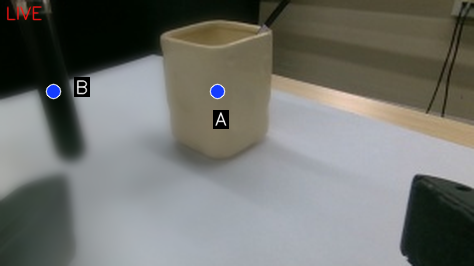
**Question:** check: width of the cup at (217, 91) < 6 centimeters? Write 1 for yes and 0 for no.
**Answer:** 0

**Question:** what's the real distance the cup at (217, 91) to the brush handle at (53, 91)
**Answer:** 14.8 centimeters

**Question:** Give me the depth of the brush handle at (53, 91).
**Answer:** 17.9 centimeters

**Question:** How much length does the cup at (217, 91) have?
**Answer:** 13.9 centimeters

